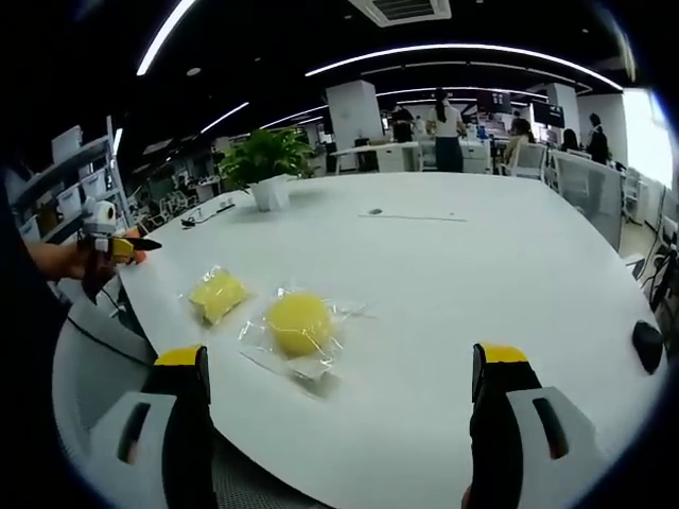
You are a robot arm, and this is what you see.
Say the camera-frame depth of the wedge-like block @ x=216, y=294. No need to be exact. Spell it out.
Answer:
three hundred thirty-five millimetres
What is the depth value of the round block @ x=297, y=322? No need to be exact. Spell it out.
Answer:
two hundred forty-seven millimetres
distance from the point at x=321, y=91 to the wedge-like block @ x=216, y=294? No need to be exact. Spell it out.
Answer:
six thousand fourteen millimetres
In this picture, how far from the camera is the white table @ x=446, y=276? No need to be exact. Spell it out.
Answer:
three hundred thirty-nine millimetres
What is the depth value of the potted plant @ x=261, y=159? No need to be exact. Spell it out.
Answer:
seven hundred thirty-three millimetres
